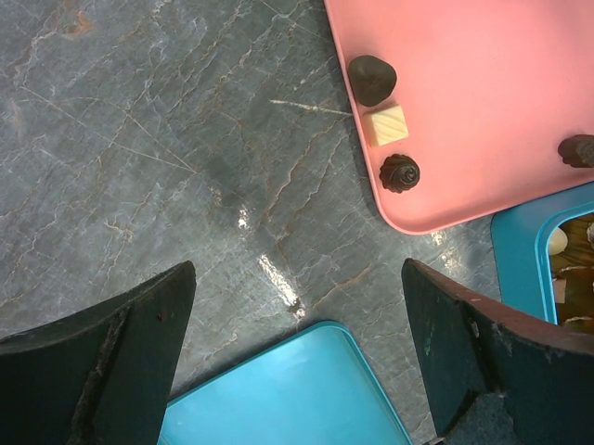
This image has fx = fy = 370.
Relative to the dark swirl @ (399,171), the smooth pink tray @ (496,83) is, in the camera's directions, 76 millimetres to the right, 68 millimetres up and 9 millimetres forward.
Left/right direction to push the smooth pink tray @ (496,83) to the cream cube @ (384,125): left.
